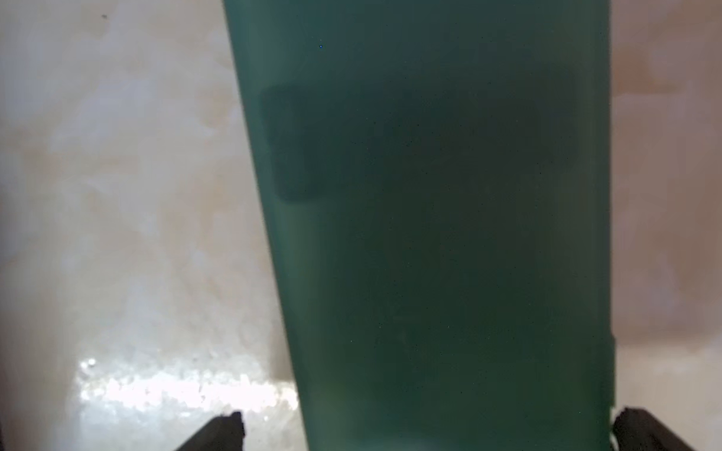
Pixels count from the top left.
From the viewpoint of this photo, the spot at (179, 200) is 110 mm away.
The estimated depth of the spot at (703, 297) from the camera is 99 mm.
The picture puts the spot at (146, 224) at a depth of 112 mm.
